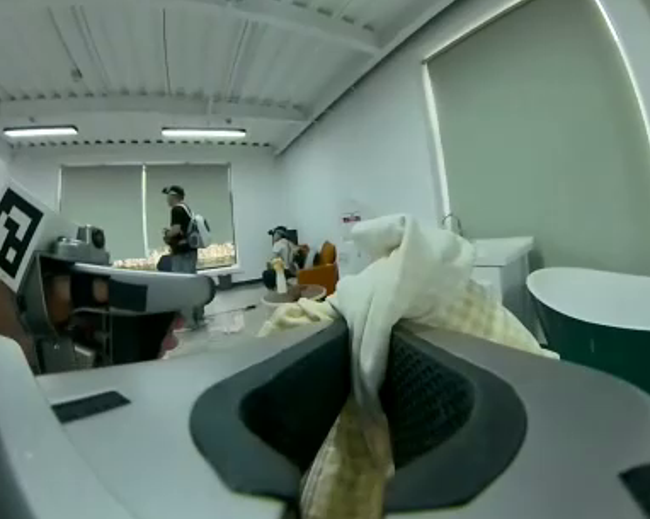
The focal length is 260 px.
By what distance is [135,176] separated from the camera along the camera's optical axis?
4142 millimetres

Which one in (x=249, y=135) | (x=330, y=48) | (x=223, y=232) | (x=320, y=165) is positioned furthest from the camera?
(x=223, y=232)

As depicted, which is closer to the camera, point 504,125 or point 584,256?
point 584,256

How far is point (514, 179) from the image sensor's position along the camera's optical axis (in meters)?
1.395

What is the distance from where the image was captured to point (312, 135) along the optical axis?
3674 mm

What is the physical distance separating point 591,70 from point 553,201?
86.8cm

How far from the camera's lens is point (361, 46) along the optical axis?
5.830 feet

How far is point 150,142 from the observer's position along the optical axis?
4048 mm

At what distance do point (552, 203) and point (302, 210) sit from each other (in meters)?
3.724

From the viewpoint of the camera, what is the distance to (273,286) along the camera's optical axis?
3.584 meters

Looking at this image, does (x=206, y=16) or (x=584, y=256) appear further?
(x=206, y=16)

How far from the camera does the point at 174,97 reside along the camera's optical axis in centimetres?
266.1

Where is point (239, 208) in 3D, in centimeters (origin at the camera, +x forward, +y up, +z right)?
(483.8, 92.7, -166.1)

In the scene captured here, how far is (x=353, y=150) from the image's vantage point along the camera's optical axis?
2.834 metres

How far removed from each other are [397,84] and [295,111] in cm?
181.2

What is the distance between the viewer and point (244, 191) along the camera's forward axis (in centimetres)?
483.0

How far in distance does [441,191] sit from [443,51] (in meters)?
1.255

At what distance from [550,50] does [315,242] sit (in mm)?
3710

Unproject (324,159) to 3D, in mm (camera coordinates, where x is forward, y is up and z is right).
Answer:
(3466, 1412, -38)

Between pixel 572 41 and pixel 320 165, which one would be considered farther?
pixel 320 165

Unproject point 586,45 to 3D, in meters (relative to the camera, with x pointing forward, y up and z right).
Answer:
(0.681, 1.185, 1.526)

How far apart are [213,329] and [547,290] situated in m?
3.064

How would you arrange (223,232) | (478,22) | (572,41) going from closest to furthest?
(572,41) → (478,22) → (223,232)
